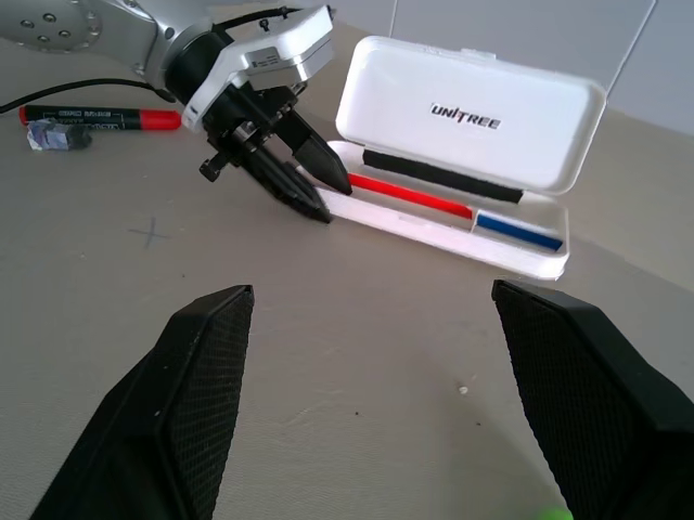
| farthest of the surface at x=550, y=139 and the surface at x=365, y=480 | the surface at x=550, y=139 |
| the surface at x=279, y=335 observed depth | 23.4 cm |
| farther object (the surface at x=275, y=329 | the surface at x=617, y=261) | the surface at x=617, y=261 |
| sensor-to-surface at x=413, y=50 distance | 30.8 cm |
